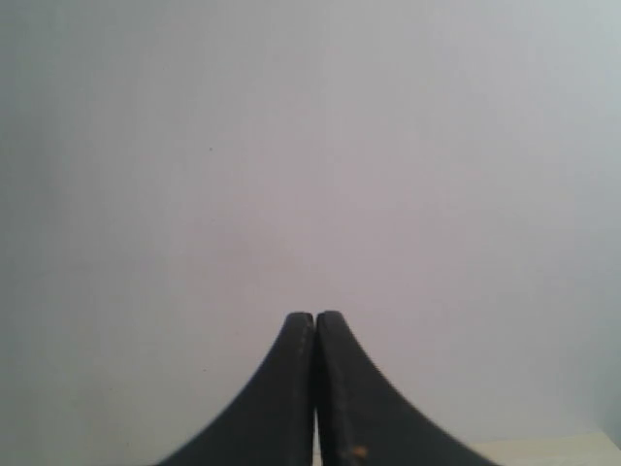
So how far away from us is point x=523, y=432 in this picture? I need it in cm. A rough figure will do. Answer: 78
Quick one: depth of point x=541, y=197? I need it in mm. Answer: 699
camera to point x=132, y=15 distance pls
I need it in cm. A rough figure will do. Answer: 66
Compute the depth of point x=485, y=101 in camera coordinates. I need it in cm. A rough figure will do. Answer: 67
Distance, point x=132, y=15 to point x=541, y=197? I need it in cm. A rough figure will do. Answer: 63
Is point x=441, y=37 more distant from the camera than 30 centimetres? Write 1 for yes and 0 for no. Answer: 1
